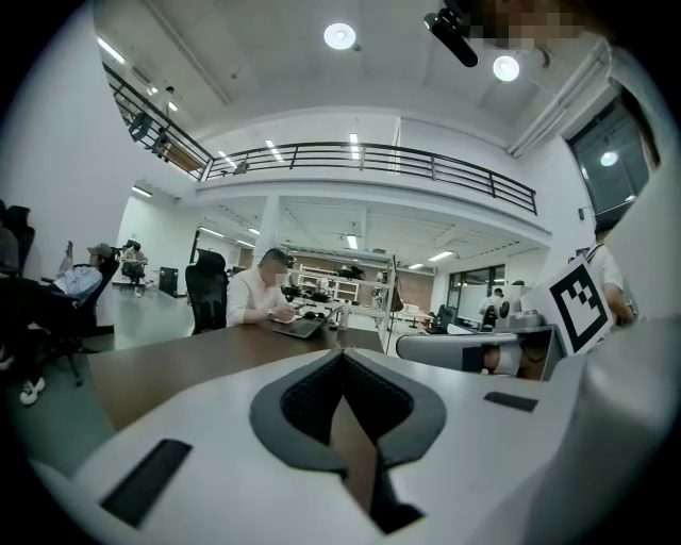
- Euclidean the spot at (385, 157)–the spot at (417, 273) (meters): 4.19
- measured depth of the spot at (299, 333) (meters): 0.84
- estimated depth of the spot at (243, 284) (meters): 0.90
